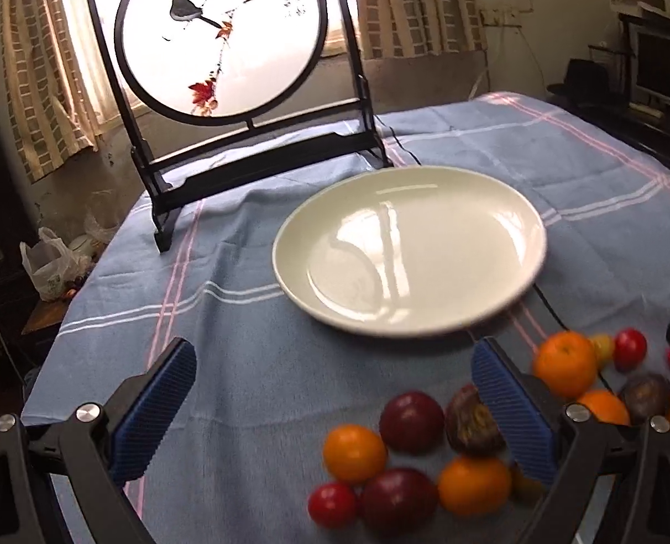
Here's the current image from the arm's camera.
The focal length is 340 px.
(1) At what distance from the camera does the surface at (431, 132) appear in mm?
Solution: In camera coordinates, the surface at (431, 132) has a depth of 573 mm.
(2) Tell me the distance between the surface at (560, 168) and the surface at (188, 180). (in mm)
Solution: The estimated distance from the surface at (188, 180) to the surface at (560, 168) is 553 mm.
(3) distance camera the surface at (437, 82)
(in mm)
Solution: Seen from the camera, the surface at (437, 82) lies at a depth of 1055 mm.
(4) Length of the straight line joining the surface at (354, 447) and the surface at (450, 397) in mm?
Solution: The straight-line distance between the surface at (354, 447) and the surface at (450, 397) is 77 mm.
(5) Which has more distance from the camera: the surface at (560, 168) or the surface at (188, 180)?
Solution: Of the surface at (188, 180) and the surface at (560, 168), the one with the larger depth is the surface at (188, 180).
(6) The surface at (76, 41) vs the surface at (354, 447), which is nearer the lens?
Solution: Of the surface at (76, 41) and the surface at (354, 447), the shallower in depth is the surface at (354, 447).
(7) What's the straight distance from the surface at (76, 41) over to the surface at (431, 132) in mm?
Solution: As the crow flies, the surface at (76, 41) to the surface at (431, 132) is 1300 mm.
